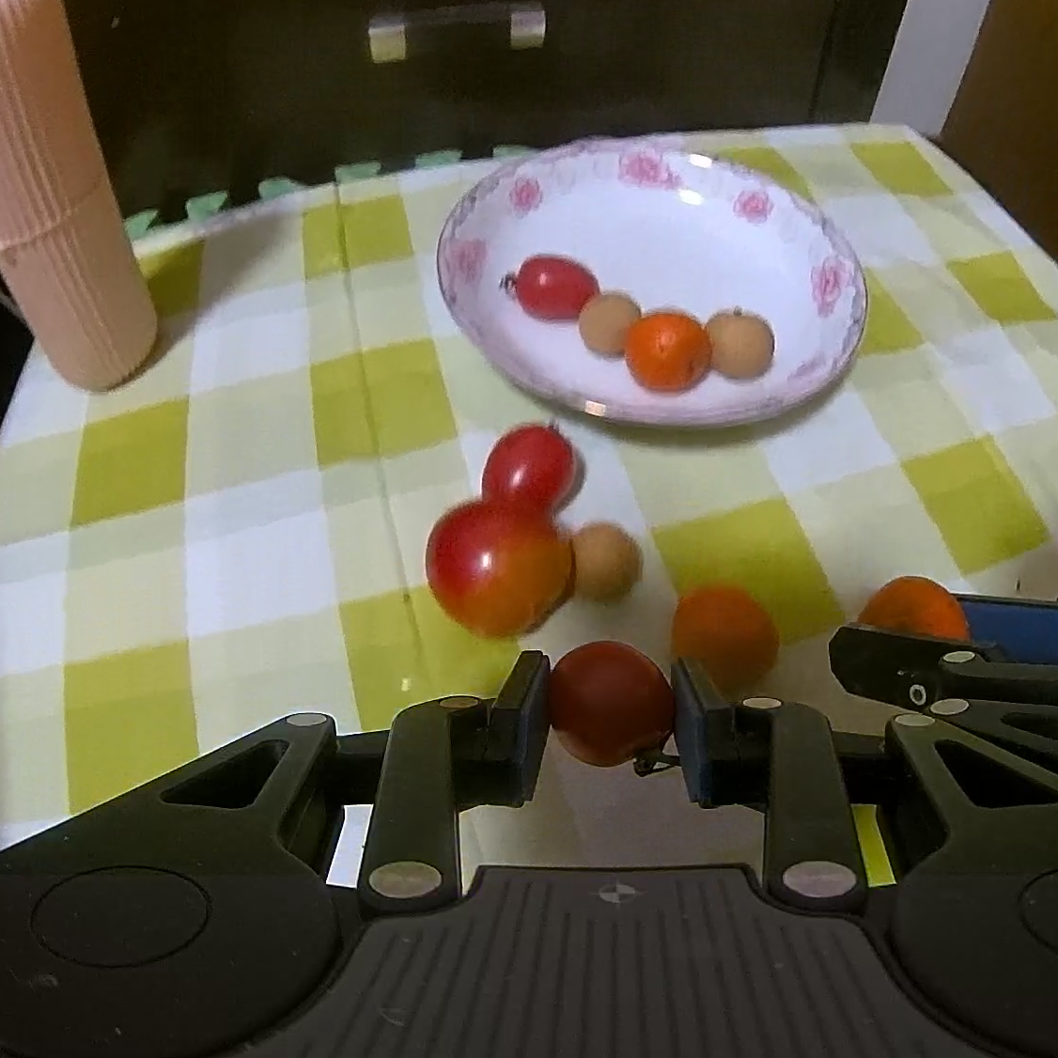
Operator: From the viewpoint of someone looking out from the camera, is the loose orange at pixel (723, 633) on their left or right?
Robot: Right.
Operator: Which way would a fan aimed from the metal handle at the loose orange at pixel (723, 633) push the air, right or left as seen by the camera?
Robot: Right.
